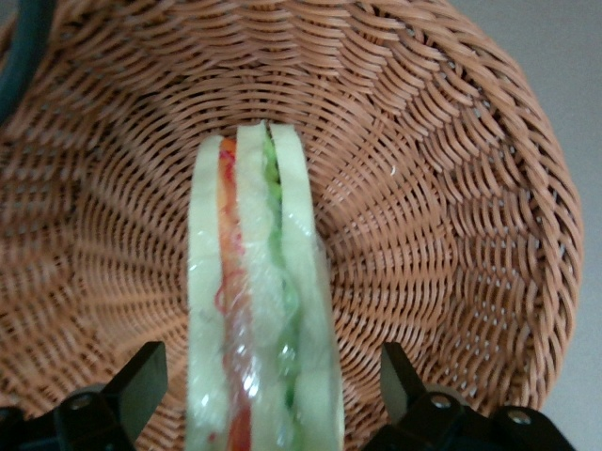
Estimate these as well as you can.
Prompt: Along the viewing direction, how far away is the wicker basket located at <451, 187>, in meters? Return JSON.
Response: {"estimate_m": 0.182}

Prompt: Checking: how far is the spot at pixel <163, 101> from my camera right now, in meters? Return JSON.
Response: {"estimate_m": 0.184}

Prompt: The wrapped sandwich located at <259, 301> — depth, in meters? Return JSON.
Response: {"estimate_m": 0.131}

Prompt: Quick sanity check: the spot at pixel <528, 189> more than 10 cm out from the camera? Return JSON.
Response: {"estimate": true}

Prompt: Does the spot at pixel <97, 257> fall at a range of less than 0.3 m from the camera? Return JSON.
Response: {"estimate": true}

